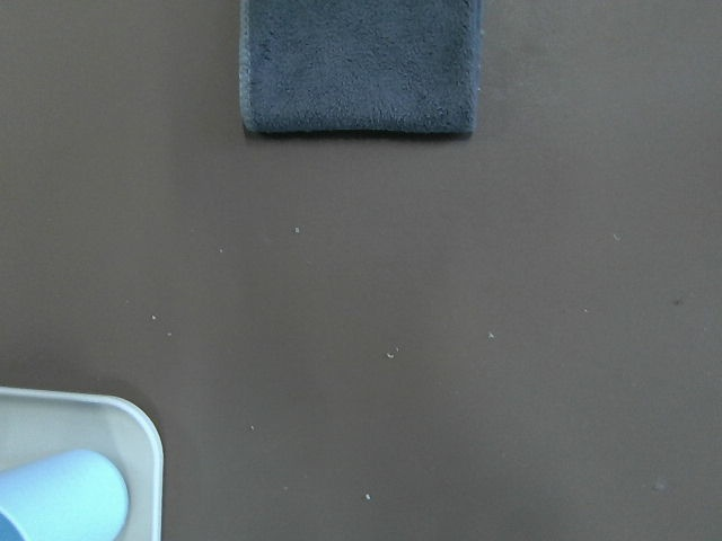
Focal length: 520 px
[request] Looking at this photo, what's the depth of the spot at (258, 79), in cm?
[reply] approximately 27 centimeters
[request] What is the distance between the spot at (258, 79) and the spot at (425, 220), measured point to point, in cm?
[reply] approximately 11 centimeters
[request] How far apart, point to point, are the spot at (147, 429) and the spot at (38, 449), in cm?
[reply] approximately 8 centimeters
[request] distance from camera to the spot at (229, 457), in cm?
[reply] approximately 29 centimeters
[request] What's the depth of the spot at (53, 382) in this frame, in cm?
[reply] approximately 30 centimeters
